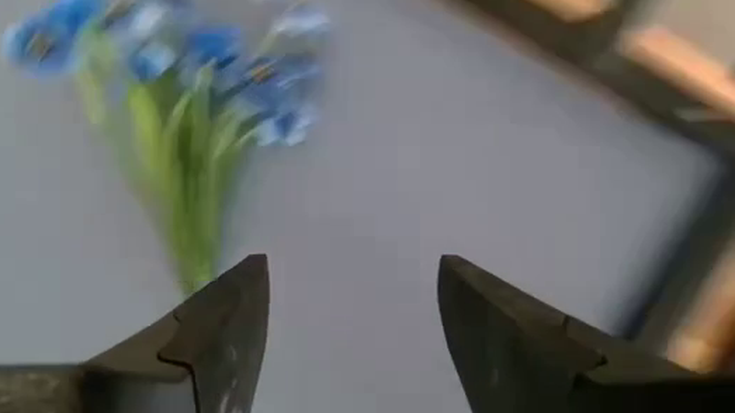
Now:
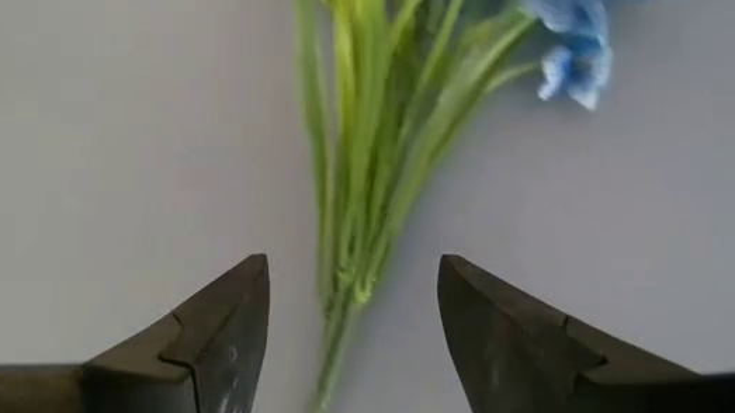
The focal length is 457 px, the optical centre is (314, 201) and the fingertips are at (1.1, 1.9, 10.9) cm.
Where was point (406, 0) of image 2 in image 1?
[171, 114]
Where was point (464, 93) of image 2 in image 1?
[222, 155]
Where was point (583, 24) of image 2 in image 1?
[274, 104]
